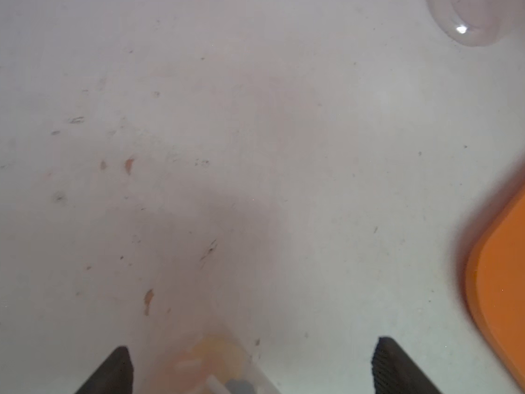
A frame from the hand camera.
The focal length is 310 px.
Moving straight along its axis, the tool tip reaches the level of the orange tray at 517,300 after 7.2 centimetres.
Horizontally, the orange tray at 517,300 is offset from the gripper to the right.
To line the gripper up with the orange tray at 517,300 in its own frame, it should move 16.1 centimetres to the right and 4.9 centimetres down.
